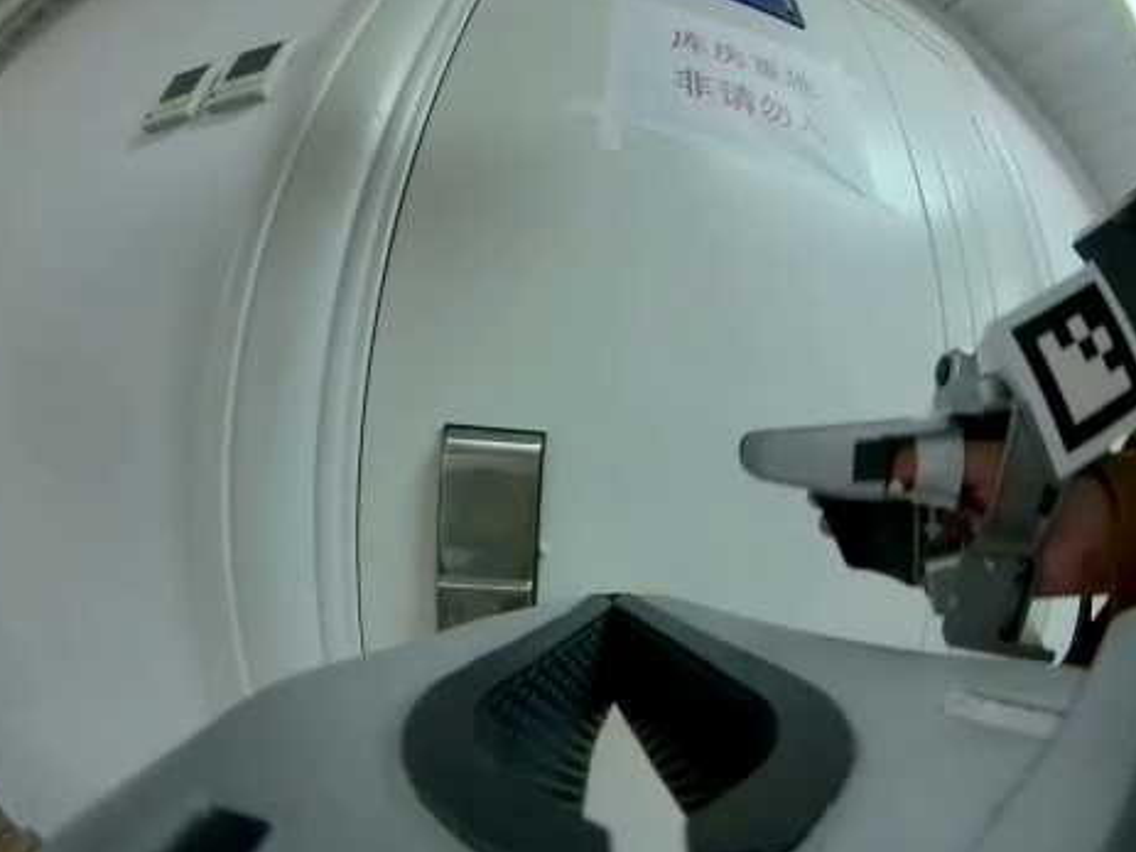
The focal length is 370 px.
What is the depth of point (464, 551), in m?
0.23
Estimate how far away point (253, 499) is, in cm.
18.5
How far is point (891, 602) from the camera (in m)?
0.29
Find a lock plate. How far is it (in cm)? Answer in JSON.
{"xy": [489, 526], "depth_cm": 22.9}
